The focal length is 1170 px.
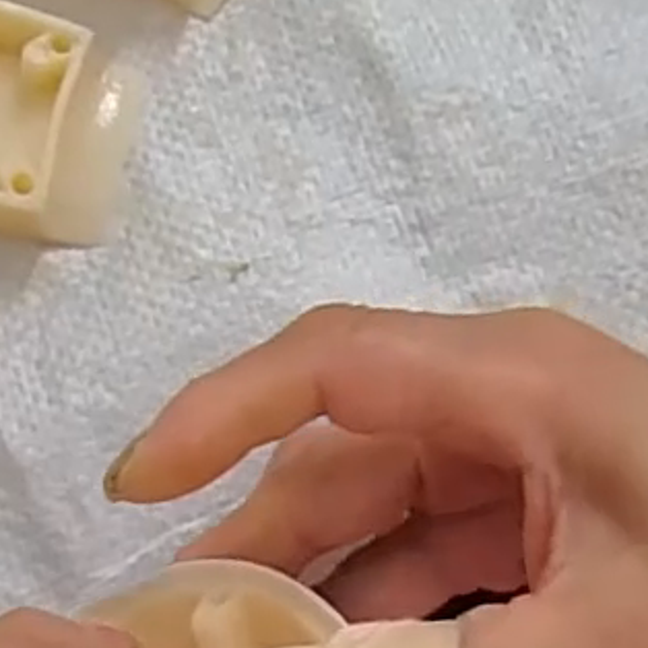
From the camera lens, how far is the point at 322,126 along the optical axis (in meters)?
0.28

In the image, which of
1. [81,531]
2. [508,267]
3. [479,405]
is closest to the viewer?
[479,405]

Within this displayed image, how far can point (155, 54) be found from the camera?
0.27m

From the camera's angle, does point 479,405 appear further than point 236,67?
No

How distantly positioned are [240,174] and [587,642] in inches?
5.46

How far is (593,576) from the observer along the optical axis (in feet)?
0.57

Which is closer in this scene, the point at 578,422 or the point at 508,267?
the point at 578,422

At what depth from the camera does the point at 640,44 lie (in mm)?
285

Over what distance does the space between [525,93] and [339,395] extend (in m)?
0.13

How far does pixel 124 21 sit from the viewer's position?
0.28 meters

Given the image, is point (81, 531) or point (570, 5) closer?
point (81, 531)

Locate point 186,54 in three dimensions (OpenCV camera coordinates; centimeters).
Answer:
(-3.3, -6.4, 27.5)

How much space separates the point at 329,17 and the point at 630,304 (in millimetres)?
96

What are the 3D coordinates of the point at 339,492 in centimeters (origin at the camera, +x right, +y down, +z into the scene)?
(0.2, 2.9, 20.8)

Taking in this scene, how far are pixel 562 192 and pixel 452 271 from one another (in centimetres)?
3.2

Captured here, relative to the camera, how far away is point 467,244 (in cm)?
27.2

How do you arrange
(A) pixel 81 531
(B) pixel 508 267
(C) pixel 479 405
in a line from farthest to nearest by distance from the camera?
(B) pixel 508 267
(A) pixel 81 531
(C) pixel 479 405

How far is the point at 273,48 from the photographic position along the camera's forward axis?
278 mm

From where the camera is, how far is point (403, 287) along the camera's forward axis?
0.27 meters

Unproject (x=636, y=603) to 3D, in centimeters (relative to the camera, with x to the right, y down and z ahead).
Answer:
(4.3, 3.9, 17.1)

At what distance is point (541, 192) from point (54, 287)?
0.11m

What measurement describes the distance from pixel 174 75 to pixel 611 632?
0.539ft

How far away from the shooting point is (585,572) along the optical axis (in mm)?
174
